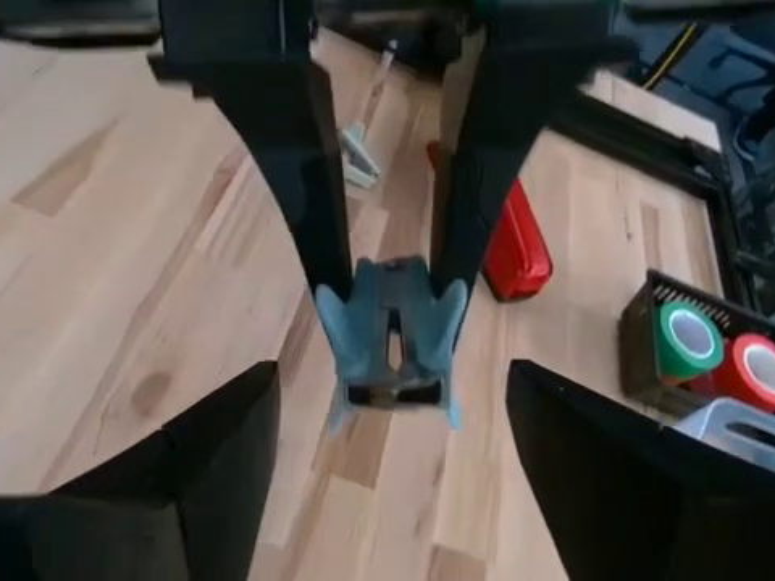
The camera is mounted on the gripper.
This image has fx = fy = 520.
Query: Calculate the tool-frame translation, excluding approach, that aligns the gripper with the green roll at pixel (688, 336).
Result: right 26.2 centimetres, down 12.7 centimetres
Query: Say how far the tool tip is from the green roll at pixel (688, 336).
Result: approximately 40.7 centimetres
